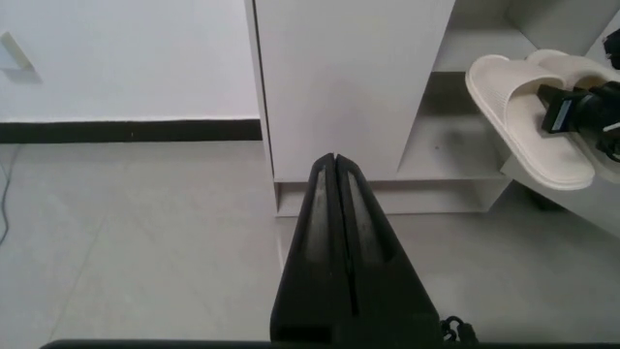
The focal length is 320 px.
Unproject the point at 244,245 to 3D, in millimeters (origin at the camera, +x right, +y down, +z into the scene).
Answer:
(-111, 121, 566)

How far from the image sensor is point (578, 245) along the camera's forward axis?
580mm

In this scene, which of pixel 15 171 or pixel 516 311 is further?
pixel 15 171

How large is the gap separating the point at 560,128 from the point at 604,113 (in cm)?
3.1

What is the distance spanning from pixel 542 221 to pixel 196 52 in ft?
2.390

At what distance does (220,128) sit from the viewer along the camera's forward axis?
678 millimetres

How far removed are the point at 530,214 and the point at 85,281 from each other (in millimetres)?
820

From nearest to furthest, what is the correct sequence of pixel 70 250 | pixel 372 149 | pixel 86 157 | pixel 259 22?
pixel 259 22, pixel 372 149, pixel 70 250, pixel 86 157

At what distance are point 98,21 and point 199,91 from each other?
189mm

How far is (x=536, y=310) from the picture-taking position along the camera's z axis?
509 mm

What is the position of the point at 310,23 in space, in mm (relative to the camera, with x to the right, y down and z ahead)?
(4, -154, 316)

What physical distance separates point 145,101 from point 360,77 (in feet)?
1.541

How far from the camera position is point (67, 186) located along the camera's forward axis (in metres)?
0.631

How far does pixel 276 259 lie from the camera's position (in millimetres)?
554

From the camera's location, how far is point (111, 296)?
510 mm

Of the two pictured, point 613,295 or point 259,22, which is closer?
point 259,22

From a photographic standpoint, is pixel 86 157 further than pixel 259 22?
Yes

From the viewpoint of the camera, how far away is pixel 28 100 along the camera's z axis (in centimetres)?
62.1

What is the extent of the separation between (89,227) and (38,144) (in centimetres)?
27.2

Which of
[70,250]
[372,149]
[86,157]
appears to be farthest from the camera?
[86,157]

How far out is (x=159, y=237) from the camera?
572mm

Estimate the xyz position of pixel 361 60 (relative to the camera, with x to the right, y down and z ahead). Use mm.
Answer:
(61, -130, 350)

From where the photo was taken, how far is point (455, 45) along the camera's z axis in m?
0.449
